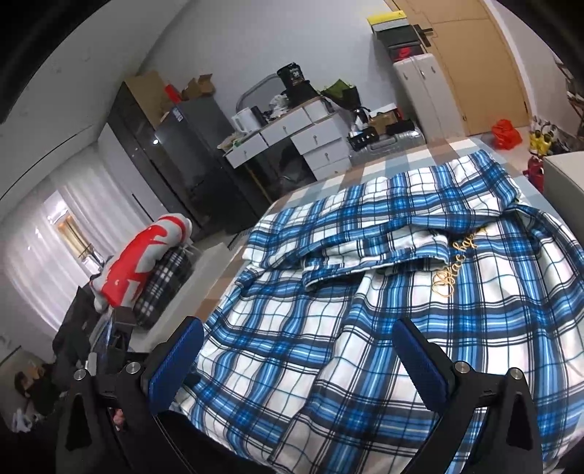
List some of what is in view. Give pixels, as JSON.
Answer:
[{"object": "curtained window", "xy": [55, 233]}]

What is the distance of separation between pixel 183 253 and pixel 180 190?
1.951 meters

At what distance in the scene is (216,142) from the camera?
5.571ft

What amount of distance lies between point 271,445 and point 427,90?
148.5 centimetres

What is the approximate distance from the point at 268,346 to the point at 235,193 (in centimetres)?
178.5

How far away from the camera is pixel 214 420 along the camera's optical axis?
19.7cm

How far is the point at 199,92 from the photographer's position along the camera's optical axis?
4.993 feet

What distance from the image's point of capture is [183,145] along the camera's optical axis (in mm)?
1650

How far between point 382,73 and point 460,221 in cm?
165.8

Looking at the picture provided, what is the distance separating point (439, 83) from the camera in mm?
793

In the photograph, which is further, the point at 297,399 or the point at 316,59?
the point at 316,59

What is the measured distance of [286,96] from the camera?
4.300 feet

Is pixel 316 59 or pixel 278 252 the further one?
pixel 316 59

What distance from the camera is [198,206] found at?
215.9cm

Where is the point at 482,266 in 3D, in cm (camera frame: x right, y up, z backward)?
(19.0, -1.6, -17.2)

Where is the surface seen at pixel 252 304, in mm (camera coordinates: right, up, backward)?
(-72, -86, -354)

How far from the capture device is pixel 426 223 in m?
0.225

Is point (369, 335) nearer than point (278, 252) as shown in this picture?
Yes
